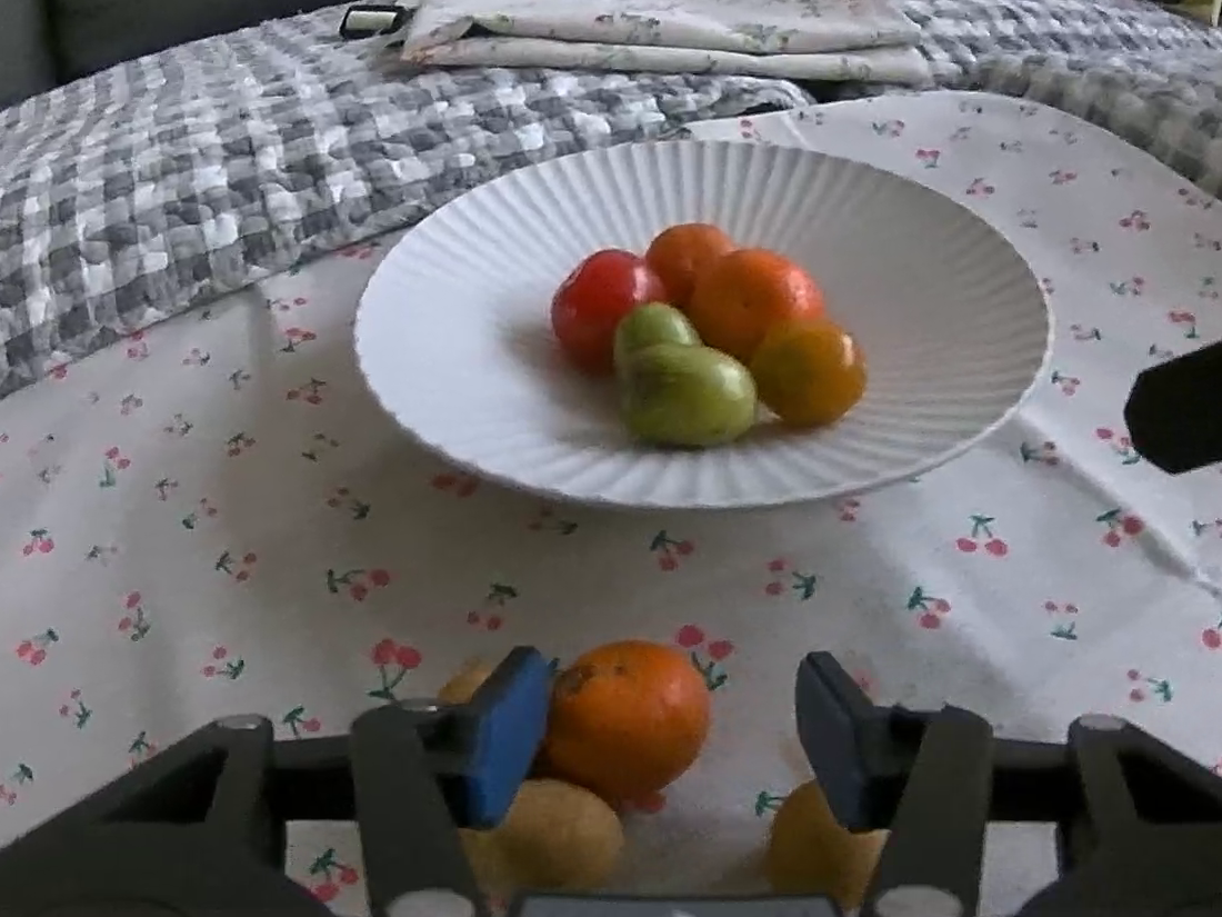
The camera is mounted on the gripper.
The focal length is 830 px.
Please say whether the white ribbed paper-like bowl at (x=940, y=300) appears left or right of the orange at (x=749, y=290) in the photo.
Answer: right
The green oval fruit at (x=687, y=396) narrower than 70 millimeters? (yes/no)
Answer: yes
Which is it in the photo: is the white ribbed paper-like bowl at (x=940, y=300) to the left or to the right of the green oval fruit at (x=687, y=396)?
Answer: right
